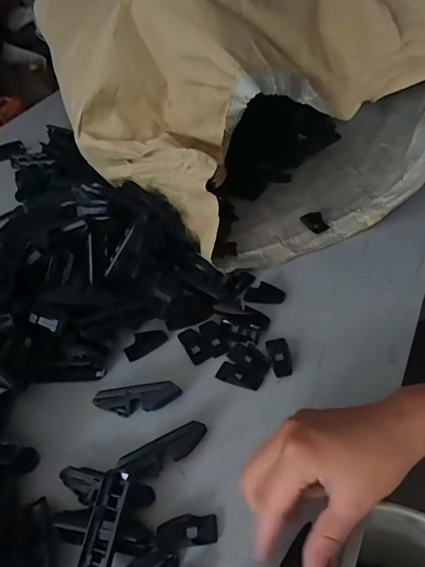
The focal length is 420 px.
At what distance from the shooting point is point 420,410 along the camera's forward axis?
25.8 cm

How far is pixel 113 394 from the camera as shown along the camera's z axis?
365 mm

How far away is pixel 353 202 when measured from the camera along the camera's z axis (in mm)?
507

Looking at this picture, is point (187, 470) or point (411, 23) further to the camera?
point (411, 23)

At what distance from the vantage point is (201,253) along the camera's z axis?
0.466 meters

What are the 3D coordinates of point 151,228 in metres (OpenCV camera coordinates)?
(-0.064, -0.058, 0.468)

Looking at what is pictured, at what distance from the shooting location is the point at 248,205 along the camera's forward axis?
0.546 m

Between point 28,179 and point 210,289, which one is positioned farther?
point 28,179

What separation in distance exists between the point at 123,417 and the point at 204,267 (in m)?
0.175

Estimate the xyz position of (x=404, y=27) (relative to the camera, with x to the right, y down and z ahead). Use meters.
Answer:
(0.197, -0.261, 0.432)

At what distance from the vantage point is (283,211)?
21.00 inches

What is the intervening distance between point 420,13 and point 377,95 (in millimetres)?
88

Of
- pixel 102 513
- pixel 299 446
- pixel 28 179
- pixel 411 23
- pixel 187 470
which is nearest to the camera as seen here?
pixel 299 446

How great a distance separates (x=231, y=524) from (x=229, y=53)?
15.31 inches

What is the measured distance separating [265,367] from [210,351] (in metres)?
0.057

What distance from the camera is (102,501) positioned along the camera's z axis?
288 mm

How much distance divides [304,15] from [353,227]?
23.4 centimetres

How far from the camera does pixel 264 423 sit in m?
0.329

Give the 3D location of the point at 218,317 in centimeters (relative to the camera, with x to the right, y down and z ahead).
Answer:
(0.7, 3.4, 41.6)

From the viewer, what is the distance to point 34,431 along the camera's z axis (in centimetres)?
36.6

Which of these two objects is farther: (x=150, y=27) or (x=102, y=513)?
(x=150, y=27)

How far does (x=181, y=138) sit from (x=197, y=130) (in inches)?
1.52

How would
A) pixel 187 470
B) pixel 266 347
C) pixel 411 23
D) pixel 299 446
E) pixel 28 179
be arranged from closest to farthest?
1. pixel 299 446
2. pixel 187 470
3. pixel 266 347
4. pixel 411 23
5. pixel 28 179
